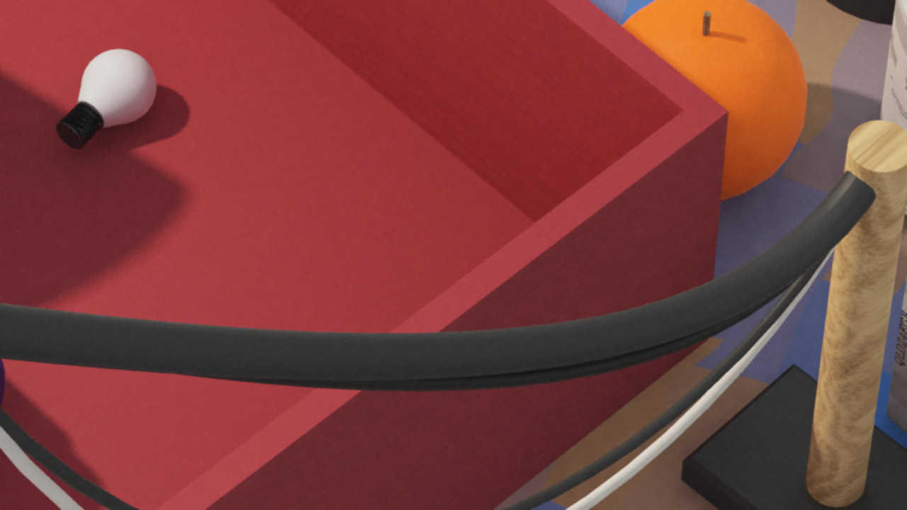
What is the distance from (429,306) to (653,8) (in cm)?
19.3

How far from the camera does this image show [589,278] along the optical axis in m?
1.312

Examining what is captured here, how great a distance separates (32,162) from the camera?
144.6 centimetres

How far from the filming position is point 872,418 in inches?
51.85

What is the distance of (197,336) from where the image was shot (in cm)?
96.7

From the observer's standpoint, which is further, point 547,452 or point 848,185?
point 547,452

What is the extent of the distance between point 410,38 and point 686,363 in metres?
0.143

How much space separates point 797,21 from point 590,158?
0.146m

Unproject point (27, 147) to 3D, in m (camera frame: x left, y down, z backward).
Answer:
(0.145, -0.037, -1.450)

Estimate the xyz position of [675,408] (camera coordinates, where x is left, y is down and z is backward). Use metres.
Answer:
(-0.063, 0.044, -1.216)

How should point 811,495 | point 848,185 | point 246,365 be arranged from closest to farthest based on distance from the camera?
point 246,365 → point 848,185 → point 811,495

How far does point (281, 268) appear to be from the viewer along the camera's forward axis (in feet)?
4.656

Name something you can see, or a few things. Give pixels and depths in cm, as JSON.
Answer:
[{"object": "bulb", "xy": [109, 96], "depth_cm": 143.7}]

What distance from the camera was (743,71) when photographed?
1.395m

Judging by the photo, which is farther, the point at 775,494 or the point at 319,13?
the point at 319,13

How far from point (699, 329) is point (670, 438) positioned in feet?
0.177

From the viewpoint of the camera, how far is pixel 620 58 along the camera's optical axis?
1.323m

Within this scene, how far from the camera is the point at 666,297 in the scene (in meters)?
1.361
